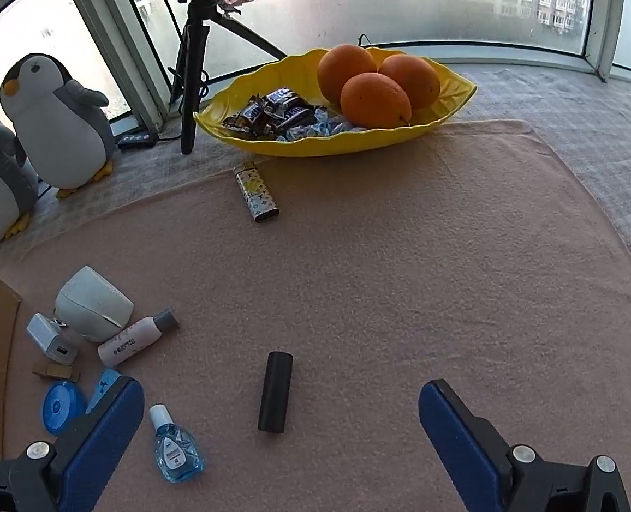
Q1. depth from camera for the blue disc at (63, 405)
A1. ~19.3 cm

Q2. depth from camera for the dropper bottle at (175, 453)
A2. ~17.0 cm

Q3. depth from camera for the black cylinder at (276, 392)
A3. ~19.4 cm

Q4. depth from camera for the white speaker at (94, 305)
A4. ~20.8 cm

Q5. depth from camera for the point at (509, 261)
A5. ~24.3 cm

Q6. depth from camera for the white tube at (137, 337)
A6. ~22.2 cm

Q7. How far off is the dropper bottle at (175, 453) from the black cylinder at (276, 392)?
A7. ~7.7 cm

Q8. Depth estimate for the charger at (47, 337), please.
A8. ~21.1 cm

